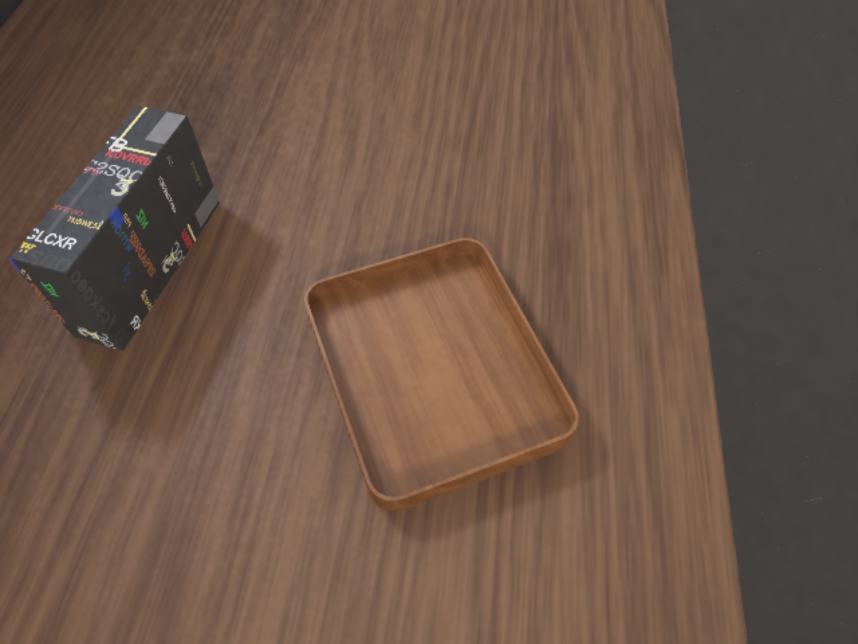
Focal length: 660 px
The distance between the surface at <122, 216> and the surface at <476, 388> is 26 centimetres.
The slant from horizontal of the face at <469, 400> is 0°.
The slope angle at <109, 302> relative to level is 90°.
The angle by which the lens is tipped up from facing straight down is 33°.
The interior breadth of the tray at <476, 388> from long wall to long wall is 14 centimetres.
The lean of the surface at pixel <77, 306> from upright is 0°.
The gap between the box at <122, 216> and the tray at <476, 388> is 11 centimetres.
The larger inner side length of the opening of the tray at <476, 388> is 17 centimetres.
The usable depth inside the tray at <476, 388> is 2 centimetres.
